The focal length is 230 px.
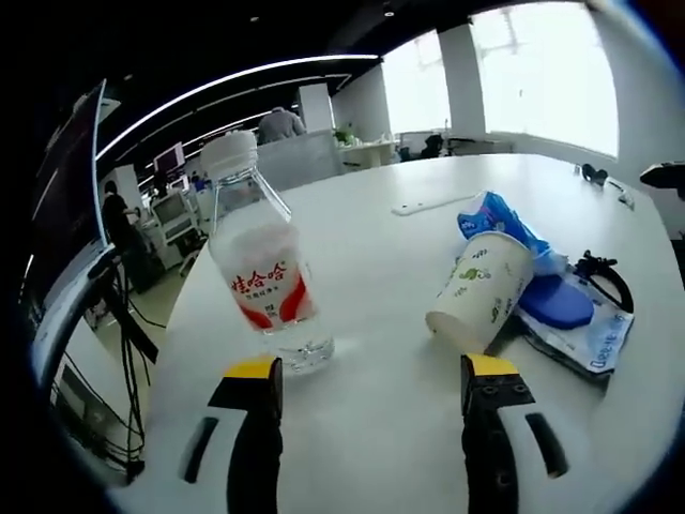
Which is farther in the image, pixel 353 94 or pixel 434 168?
pixel 353 94

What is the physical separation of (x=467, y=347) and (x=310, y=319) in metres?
0.111

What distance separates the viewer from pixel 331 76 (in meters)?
4.027

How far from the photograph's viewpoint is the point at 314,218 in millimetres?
488

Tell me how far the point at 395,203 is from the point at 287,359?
41.3cm

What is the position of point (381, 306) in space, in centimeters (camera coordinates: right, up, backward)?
(1.7, -4.4, -22.7)

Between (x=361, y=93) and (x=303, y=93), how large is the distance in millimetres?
1455

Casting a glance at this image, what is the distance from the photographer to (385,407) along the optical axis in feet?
0.448

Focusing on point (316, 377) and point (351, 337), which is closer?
point (316, 377)

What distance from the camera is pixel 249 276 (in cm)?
11.1

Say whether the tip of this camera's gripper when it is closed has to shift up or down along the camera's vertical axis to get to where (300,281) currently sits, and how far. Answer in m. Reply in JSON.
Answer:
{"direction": "up", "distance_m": 0.040}

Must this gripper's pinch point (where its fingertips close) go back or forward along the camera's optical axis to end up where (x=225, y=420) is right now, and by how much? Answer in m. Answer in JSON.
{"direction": "back", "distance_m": 0.073}

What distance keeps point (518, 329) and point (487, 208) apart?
16.3 cm

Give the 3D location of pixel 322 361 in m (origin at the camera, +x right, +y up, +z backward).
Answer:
(-0.035, -0.081, -0.173)

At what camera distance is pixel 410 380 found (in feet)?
0.500

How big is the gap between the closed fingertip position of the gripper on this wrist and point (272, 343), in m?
0.062

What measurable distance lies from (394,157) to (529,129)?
1690 millimetres

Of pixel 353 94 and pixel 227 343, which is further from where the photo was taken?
pixel 353 94

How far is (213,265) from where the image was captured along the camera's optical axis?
38.3 centimetres

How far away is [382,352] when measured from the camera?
17.9 centimetres

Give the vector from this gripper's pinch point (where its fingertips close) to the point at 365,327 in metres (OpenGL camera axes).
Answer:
(0.003, -0.010, -0.083)

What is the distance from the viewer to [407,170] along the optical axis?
803 mm

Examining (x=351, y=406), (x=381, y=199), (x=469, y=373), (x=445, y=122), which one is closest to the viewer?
(x=469, y=373)

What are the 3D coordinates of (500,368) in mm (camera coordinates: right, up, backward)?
(57, -45, -76)

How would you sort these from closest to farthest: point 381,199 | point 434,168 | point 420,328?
point 420,328
point 381,199
point 434,168

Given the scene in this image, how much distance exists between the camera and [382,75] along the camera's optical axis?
338.7cm

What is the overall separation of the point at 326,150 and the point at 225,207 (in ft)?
3.868
